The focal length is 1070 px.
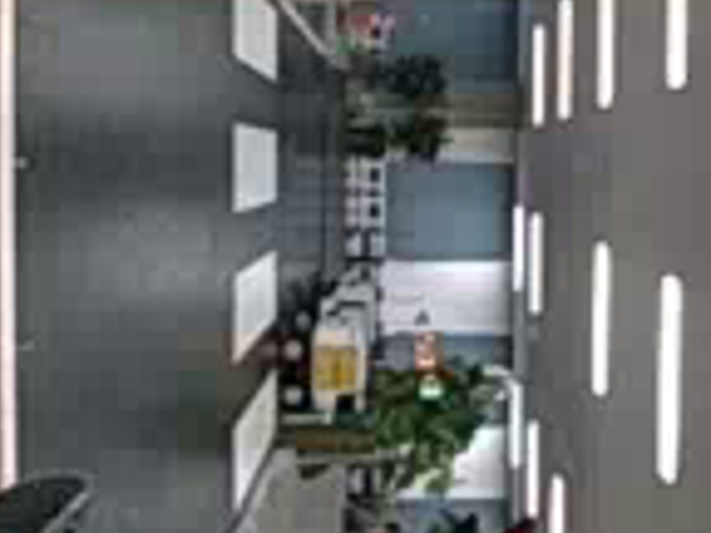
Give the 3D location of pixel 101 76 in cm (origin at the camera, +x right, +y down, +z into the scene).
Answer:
(-89.4, -68.8, 398.0)

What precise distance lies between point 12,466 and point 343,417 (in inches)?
243.24

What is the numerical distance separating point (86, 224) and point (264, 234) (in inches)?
161.09

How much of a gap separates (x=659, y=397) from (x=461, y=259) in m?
6.605

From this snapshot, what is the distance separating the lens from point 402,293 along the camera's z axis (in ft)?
43.773

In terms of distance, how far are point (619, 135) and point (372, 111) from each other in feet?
17.678

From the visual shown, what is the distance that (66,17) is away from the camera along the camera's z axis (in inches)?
140.04

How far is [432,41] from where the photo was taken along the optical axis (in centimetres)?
1314.8

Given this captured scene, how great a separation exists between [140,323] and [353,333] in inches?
180.85

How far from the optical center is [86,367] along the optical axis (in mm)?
3914

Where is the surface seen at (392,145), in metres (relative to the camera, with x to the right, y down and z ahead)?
(0.491, -1.487, 13.136)

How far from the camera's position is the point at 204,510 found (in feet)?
19.498

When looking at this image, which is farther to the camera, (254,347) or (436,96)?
(436,96)

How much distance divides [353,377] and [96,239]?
17.172 ft

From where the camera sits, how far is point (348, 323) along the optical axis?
926.9 centimetres

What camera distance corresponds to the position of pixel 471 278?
1328.3cm

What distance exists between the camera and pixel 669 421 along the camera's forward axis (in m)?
6.482

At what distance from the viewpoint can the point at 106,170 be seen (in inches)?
160.01

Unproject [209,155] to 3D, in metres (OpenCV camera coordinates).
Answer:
(-0.767, -0.612, 5.990)
